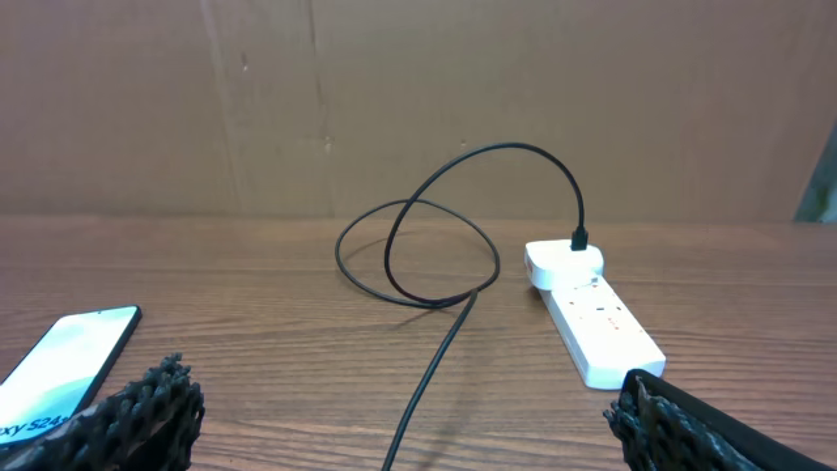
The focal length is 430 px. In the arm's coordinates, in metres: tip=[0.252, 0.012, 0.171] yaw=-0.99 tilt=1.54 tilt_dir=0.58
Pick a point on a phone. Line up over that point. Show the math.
Phone: at (50, 385)
Going straight down, the gripper lands: below the image
Error right in the image ~ -0.295 m
Error up in the image ~ 0.177 m
Image right, in the arm's axes = (cos(yaw), sin(yaw)) = (cos(-0.99), sin(-0.99)) = (0.549, -0.836)
Image up, in the arm's axes = (-sin(yaw), cos(yaw)) = (0.836, 0.549)
Move = error right * image right + error up * image up = -0.295 * (0.549, -0.836) + 0.177 * (0.836, 0.549) = (-0.014, 0.344) m
Target = tip + move = (0.252, 0.012) + (-0.014, 0.344) = (0.238, 0.356) m
Distance to move = sqrt((-0.014)**2 + 0.344**2) = 0.344 m
Lined up to begin with (within 0.02 m)? 0.344 >= 0.02, so no
